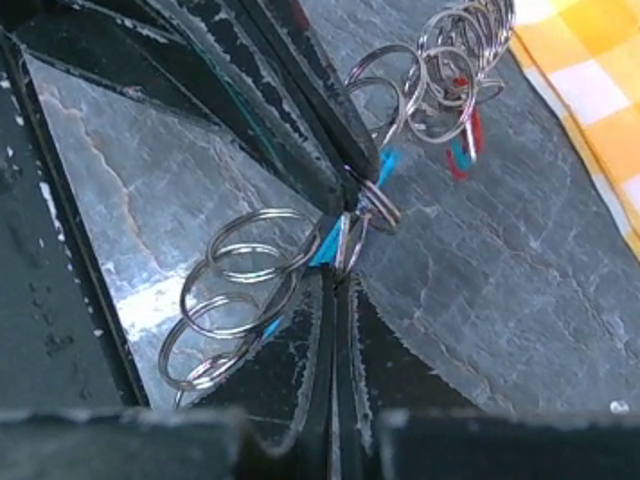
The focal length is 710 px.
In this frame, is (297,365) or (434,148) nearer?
(297,365)

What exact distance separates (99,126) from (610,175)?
204 mm

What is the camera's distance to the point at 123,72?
0.446 ft

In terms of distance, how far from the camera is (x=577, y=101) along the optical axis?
0.898ft

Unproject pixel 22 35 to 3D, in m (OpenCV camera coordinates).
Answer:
(-0.059, -0.041, 0.139)

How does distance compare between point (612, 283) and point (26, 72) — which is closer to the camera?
point (612, 283)

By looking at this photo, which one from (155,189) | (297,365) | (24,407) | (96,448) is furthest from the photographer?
(155,189)

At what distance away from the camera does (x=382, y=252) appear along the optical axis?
0.27 metres

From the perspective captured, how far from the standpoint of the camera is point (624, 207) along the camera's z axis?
0.26m

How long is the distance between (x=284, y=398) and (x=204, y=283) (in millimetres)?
188

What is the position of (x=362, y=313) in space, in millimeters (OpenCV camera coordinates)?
(7, 12, 118)

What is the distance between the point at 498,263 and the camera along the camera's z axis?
10.43 inches

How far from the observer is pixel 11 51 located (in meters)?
0.30

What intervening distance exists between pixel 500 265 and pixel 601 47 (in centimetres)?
10.1

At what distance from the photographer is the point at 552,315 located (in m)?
0.26

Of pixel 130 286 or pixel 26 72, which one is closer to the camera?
pixel 130 286

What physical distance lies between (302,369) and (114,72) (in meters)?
0.07

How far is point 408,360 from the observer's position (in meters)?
0.10

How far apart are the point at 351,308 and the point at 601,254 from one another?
175mm

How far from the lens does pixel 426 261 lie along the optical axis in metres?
0.27

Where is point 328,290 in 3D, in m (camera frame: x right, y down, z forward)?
(0.002, 0.009, 0.134)

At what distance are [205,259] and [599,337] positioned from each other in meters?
0.15

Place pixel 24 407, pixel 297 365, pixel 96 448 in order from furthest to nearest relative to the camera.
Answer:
pixel 24 407 → pixel 297 365 → pixel 96 448
